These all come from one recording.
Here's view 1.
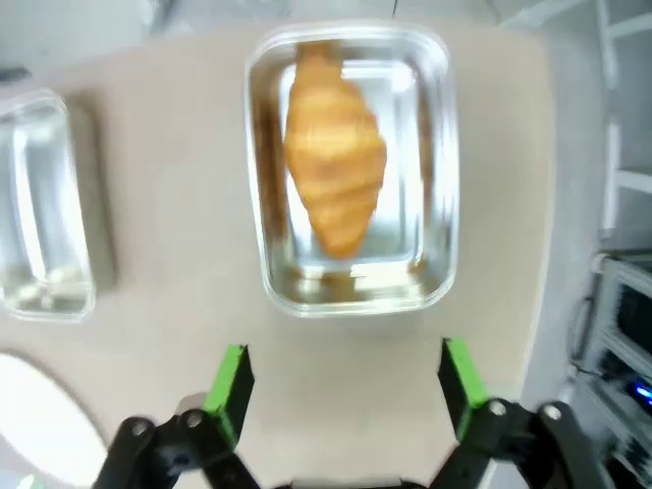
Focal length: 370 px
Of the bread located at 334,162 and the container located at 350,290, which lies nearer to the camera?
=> The bread, I think.
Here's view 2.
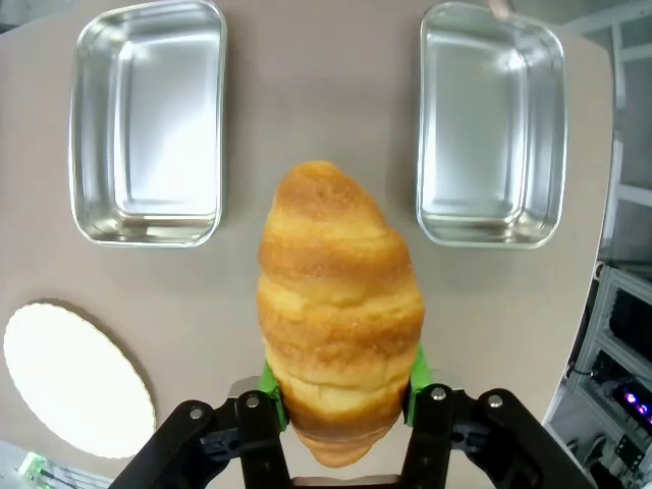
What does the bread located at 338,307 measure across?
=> The bread located at 338,307: about 0.051 metres.
